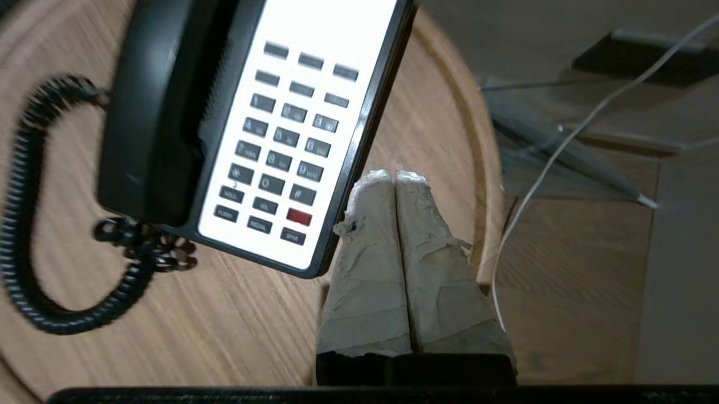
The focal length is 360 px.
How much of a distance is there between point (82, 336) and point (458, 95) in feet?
1.04

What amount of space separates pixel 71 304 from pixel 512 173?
703 millimetres

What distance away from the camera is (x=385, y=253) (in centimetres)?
9.1

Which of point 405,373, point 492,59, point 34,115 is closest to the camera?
point 405,373

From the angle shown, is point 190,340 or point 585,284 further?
point 585,284

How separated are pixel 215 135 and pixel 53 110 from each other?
0.14 metres

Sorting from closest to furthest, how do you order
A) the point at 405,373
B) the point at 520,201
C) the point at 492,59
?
the point at 405,373, the point at 492,59, the point at 520,201

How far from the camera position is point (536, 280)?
830 mm

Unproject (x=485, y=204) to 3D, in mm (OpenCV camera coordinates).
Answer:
(87, 0, 253)

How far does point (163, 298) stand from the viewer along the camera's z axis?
254 mm

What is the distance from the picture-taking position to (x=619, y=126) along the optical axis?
0.72 metres

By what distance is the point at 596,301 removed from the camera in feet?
2.71

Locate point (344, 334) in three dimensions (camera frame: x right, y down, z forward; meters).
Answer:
(-0.003, 0.027, 0.075)

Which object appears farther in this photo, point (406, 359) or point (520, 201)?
point (520, 201)

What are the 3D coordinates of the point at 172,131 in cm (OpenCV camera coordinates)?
(-10.3, -4.0, 19.7)

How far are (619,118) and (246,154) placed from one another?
741 mm

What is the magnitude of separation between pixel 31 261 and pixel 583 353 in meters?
0.99

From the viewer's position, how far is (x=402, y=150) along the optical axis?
10.25 inches

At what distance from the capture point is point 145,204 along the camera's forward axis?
19.9 centimetres

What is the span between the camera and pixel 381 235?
95 mm

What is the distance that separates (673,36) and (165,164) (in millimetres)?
567

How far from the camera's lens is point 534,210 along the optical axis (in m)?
0.83

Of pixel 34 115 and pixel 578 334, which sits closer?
pixel 34 115
